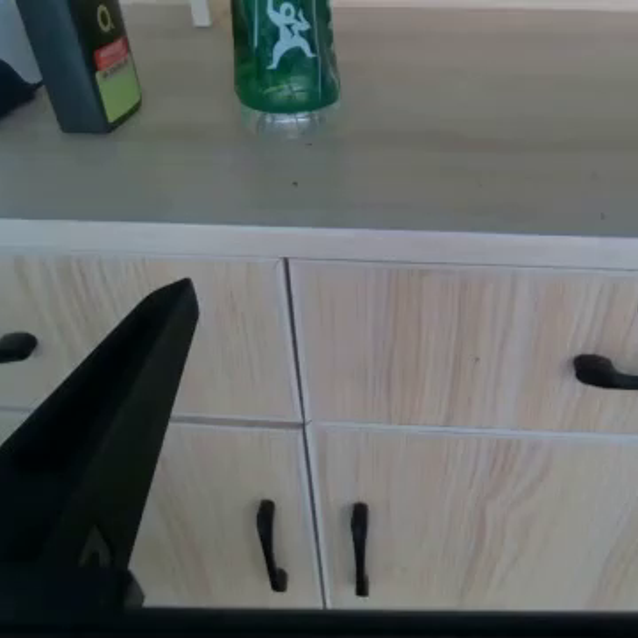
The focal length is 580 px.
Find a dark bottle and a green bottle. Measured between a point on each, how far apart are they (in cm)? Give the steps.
Dark bottle: pixel (77, 32), depth ≈ 34.3 cm
Green bottle: pixel (286, 73), depth ≈ 32.6 cm
Gap in the image plane ≈ 13.2 cm
Depth gap = 34.3 - 32.6 = 1.7 cm
Straight-line distance = sqrt(gap in the image plane^2 + depth gap^2) = sqrt(13.2^2 + 1.7^2) = 13.3 cm
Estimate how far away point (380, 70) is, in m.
0.473
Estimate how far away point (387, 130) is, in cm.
37.5
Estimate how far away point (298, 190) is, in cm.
31.1
